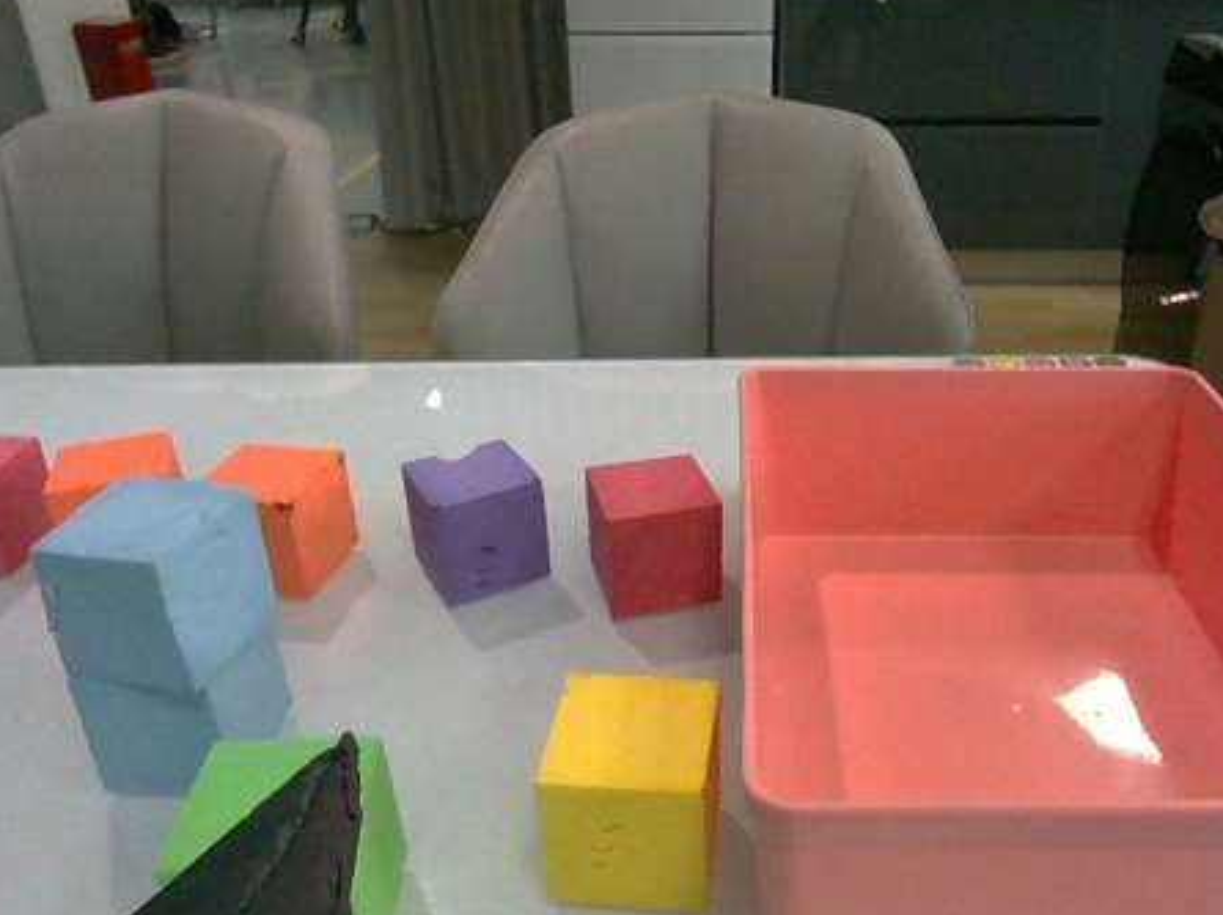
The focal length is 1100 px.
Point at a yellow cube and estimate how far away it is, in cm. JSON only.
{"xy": [627, 787], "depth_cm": 37.6}
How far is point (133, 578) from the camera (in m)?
0.396
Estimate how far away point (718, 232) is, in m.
1.072
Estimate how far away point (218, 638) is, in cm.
43.7
